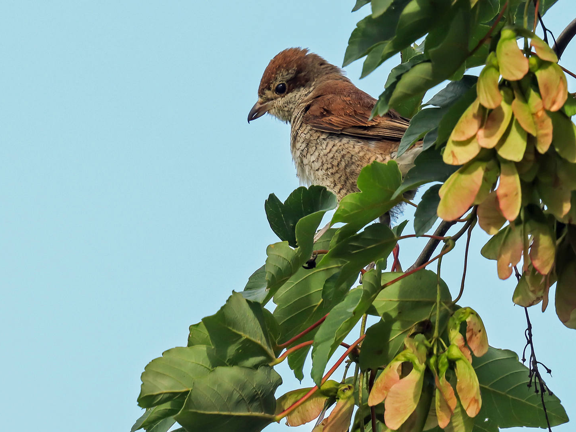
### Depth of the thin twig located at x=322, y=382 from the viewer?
473 mm

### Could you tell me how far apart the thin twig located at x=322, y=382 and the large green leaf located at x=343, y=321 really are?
30 mm

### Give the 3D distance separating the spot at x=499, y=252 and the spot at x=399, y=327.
68 mm

